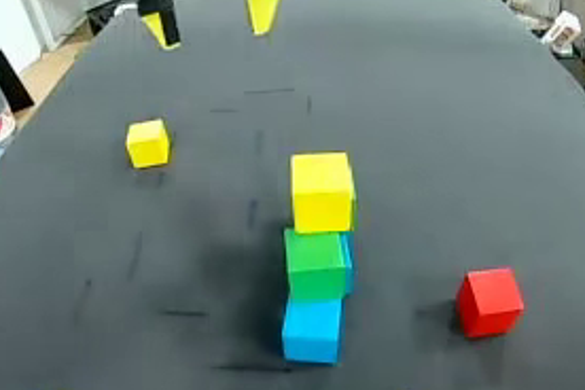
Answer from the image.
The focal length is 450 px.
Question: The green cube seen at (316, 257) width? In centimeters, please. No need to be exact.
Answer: ~3cm

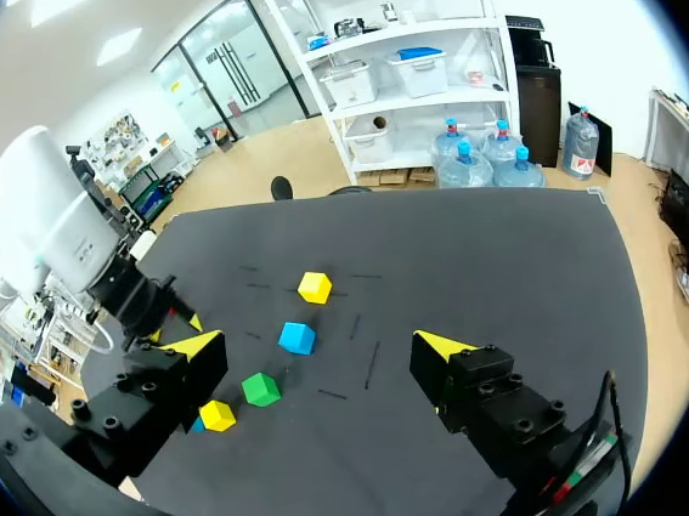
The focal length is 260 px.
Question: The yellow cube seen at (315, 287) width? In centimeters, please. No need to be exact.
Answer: ~4cm

